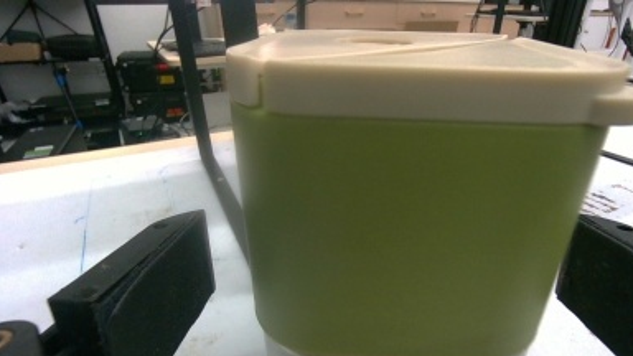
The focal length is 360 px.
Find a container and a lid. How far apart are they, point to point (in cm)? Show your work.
Container: pixel (419, 135), depth ≈ 4.7 cm
Lid: pixel (330, 73), depth ≈ 3.9 cm
Difference across the image ≈ 1.3 cm
Depth difference = 4.7 − 3.9 = 0.8 cm
Total distance = √(difference across the image² + depth difference²) = √(1.3² + 0.8²) = 1.5 cm
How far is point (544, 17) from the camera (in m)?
1.719
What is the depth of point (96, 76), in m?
2.464
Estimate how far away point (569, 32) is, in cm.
130.6
